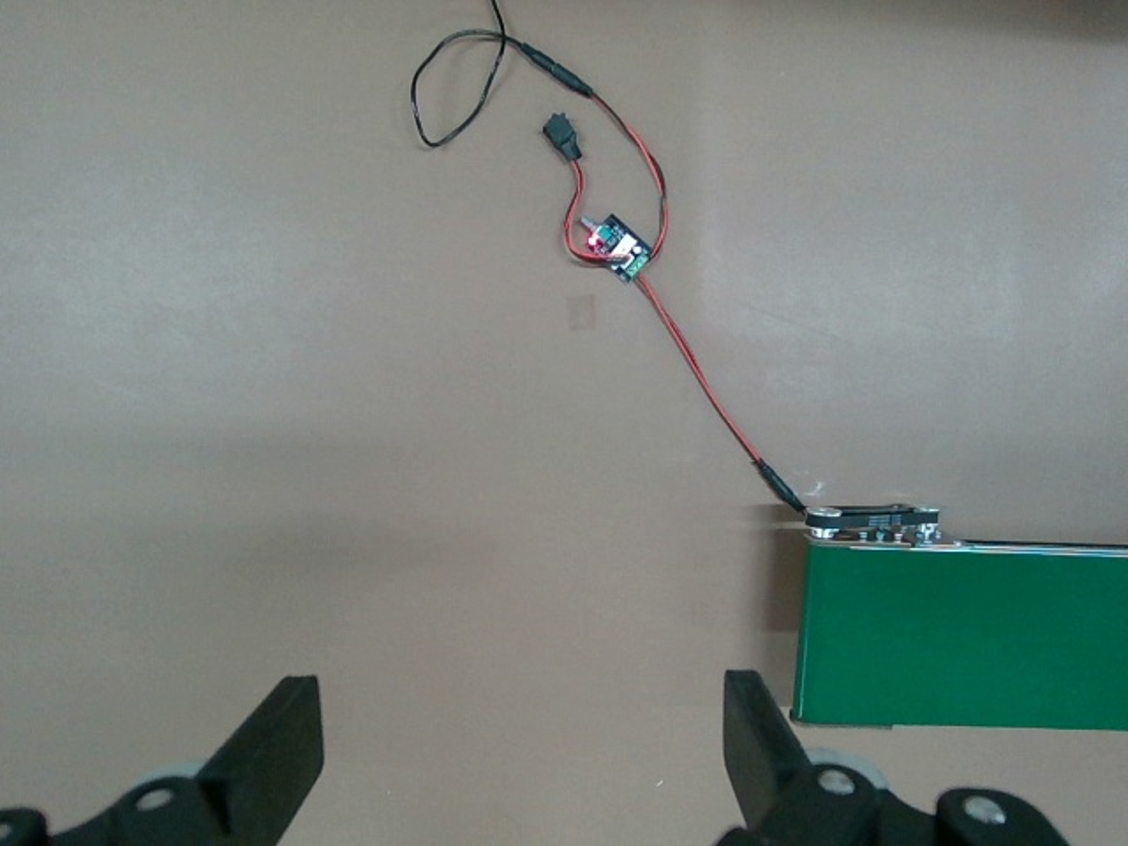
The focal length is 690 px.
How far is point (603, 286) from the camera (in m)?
0.58
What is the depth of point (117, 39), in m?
0.55
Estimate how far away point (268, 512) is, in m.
0.60
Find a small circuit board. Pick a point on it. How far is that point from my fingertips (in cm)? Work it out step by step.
Where the fingertips would meet: pixel (526, 689), depth ≈ 16.4 cm
Small circuit board: pixel (612, 238), depth ≈ 57.0 cm
Forward = object depth − fingertip depth = 57.0 − 16.4 = 40.6 cm
Right of the fingertips ≈ 4.6 cm
Down from the fingertips ≈ -22.2 cm
Total distance = √(forward² + right² + down²) = √(40.6² + 4.6² + (-22.2)²) = 46.5 cm
